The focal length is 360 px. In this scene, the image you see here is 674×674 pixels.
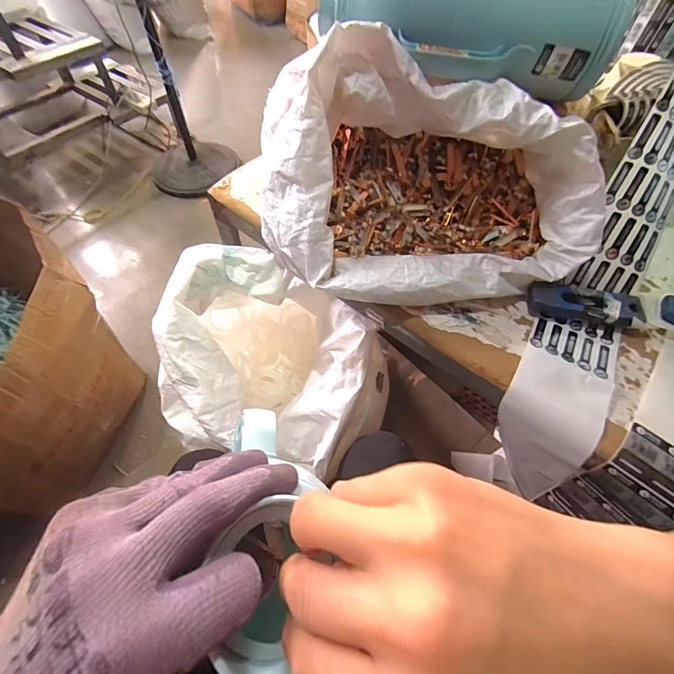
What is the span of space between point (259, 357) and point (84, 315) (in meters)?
0.391

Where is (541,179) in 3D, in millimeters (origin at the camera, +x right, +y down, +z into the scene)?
(261, -202, 463)

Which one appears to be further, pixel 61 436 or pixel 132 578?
pixel 61 436

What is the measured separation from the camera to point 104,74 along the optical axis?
1545 millimetres

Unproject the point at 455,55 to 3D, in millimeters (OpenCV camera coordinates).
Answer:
(138, -326, 421)

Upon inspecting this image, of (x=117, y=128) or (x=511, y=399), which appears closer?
(x=511, y=399)

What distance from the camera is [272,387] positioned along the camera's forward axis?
0.654 meters

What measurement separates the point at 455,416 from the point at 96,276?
1404mm

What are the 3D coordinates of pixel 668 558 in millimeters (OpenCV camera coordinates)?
(110, 74, 120)

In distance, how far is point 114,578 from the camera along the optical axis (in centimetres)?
12.1

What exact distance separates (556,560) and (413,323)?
1.176 feet

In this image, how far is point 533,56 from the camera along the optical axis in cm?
43.6

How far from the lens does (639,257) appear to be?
46.3cm

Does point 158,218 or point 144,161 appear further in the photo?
point 144,161

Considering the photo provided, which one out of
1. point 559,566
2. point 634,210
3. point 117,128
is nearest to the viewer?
point 559,566

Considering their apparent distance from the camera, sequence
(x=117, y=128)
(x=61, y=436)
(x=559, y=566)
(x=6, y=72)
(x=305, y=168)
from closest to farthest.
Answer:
(x=559, y=566)
(x=305, y=168)
(x=61, y=436)
(x=6, y=72)
(x=117, y=128)

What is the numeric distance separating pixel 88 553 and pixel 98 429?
0.884m

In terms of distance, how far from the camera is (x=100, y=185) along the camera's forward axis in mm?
1666

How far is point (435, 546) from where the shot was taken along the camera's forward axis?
0.102 m

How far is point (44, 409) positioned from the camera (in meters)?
0.666

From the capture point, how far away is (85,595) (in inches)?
4.52

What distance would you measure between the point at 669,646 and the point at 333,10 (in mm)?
614

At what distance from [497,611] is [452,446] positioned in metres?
0.895
